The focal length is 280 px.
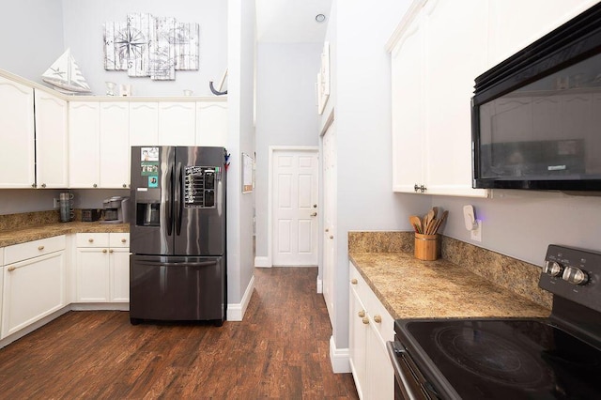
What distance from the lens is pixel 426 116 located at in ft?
4.68

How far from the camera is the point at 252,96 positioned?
3.81m

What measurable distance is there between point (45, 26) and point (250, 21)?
2.41m

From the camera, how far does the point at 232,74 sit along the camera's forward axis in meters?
2.94

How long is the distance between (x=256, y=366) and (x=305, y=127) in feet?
12.4

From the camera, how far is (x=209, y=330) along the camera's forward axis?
272cm

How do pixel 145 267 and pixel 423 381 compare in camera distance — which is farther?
pixel 145 267

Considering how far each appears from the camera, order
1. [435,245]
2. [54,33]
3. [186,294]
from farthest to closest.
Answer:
1. [54,33]
2. [186,294]
3. [435,245]

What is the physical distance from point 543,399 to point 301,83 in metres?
5.00

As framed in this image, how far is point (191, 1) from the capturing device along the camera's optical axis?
3.63 meters

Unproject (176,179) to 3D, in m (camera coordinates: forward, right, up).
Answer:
(2.72, -1.20, 0.20)

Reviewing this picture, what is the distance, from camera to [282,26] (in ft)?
14.7

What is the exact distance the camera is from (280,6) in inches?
158

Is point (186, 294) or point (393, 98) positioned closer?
point (393, 98)

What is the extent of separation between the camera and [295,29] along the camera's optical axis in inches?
179

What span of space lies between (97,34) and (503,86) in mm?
4611

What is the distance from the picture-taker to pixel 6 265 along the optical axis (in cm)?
236

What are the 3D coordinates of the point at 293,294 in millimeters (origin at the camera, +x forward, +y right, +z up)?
(3707, -93, -1243)

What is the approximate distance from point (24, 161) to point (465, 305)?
3.84 metres

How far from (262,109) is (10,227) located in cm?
360

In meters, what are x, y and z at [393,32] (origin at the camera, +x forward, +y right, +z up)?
(1.73, 0.57, 1.03)

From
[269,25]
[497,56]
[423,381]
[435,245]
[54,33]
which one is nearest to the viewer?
[423,381]

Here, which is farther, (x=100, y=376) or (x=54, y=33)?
(x=54, y=33)
